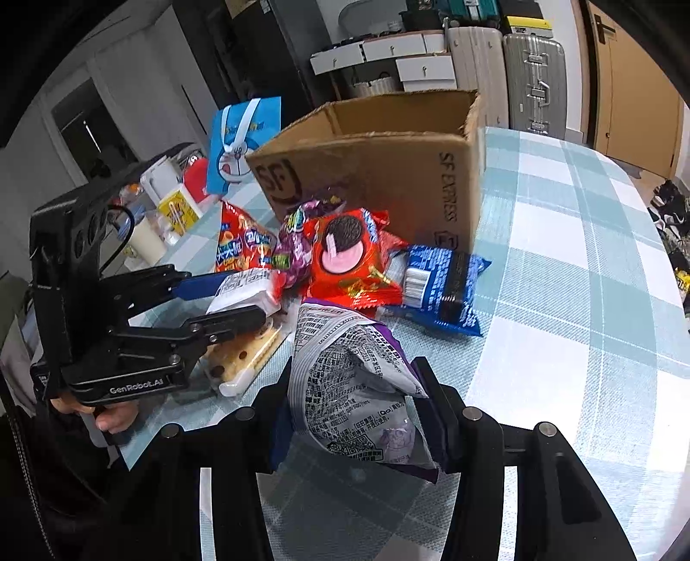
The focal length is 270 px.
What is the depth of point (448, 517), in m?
0.101
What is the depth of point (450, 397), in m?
0.083
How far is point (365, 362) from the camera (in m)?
0.087
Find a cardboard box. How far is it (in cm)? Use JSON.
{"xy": [403, 154], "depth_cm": 15.0}
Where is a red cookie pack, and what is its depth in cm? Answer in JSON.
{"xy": [348, 275], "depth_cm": 16.5}
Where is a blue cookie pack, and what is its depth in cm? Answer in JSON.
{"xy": [439, 283], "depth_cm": 16.5}
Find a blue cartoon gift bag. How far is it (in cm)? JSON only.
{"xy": [248, 125], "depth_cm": 51.3}
